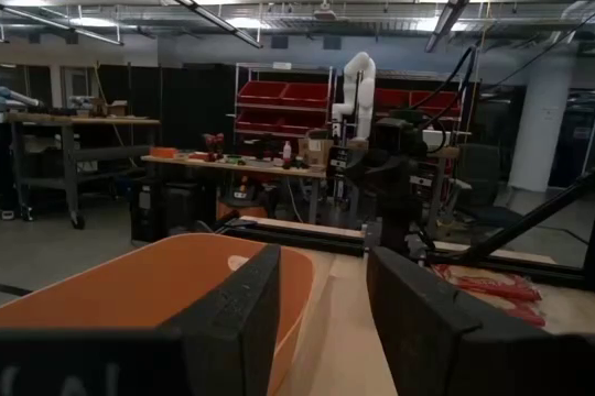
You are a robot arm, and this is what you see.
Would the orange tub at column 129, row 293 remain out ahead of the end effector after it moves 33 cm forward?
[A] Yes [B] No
B

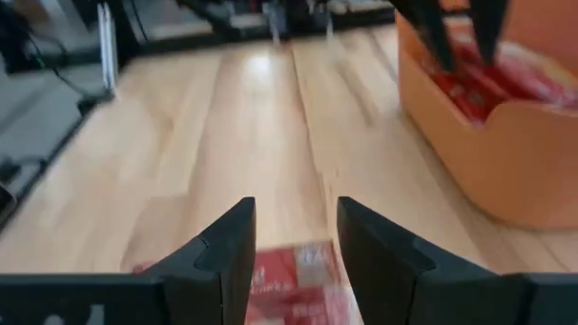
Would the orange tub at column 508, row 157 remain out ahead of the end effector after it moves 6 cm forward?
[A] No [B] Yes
B

